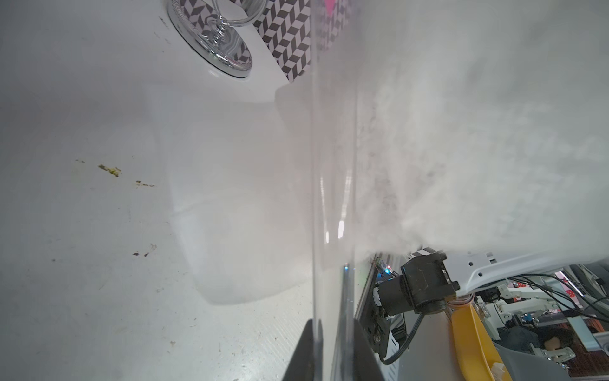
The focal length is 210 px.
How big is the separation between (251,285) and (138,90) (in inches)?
10.13

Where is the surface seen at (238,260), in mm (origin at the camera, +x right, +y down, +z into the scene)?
(-98, 65, 253)

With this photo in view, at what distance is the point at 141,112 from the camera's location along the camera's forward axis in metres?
0.245

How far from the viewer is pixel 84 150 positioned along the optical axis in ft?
0.622

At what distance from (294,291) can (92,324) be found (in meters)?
0.195

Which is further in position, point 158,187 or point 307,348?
point 158,187

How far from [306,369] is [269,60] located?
2.196 feet

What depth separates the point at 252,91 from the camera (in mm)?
446

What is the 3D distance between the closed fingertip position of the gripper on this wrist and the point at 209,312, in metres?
0.163

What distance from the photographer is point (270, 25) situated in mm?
625

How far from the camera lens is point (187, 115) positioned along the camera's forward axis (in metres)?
0.291

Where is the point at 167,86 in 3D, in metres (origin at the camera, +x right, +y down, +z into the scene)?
(-0.208, -0.147, 0.287)

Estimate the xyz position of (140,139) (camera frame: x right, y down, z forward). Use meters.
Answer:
(-0.196, -0.064, 0.230)

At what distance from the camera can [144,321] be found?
170 mm

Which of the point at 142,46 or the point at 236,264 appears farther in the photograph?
the point at 142,46

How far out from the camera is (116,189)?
0.194 metres

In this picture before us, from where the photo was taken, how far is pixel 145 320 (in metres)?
0.170

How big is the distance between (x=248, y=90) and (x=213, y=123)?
0.494 feet

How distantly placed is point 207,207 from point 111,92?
0.150 meters

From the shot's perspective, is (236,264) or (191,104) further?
(191,104)

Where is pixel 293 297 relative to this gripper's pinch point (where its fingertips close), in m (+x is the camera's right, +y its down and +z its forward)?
(-0.038, 0.070, 0.195)

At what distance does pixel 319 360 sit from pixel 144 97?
0.325 metres

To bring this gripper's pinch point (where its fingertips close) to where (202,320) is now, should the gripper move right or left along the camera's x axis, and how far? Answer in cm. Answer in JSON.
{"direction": "left", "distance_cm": 11.2}

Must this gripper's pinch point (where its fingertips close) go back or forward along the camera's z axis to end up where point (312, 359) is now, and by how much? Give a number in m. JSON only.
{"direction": "back", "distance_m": 0.026}

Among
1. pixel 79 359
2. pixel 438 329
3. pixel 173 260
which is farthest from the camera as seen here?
pixel 438 329

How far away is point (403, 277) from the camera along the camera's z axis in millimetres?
408

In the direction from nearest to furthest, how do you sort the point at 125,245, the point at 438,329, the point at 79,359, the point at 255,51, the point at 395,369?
the point at 79,359
the point at 125,245
the point at 395,369
the point at 255,51
the point at 438,329
